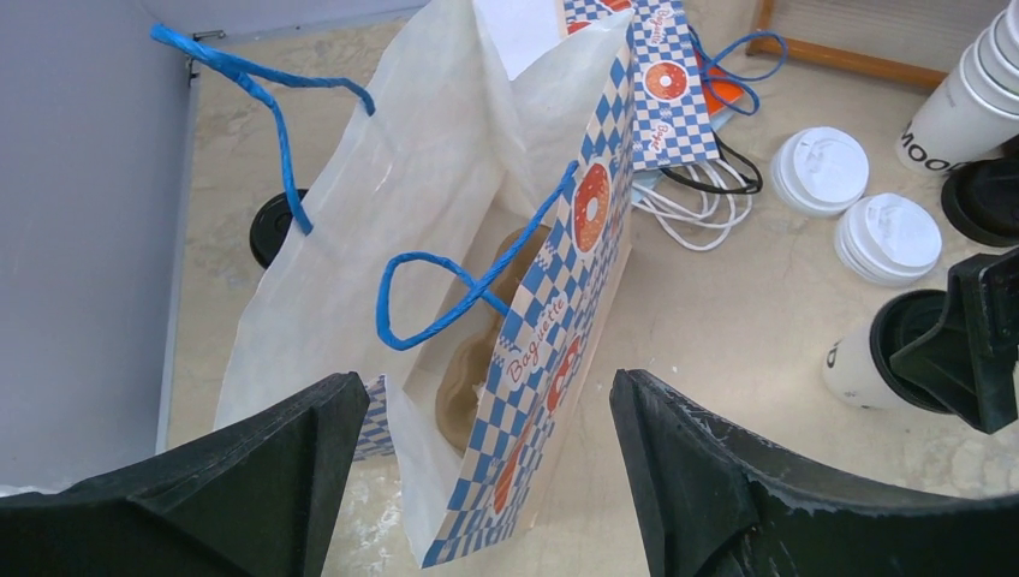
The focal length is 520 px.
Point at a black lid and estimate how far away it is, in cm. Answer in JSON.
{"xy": [982, 185], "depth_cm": 48.9}
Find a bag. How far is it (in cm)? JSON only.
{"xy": [444, 177], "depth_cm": 37.5}
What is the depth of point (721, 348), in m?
0.481
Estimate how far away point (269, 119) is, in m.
0.593
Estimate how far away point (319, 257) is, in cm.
26.1
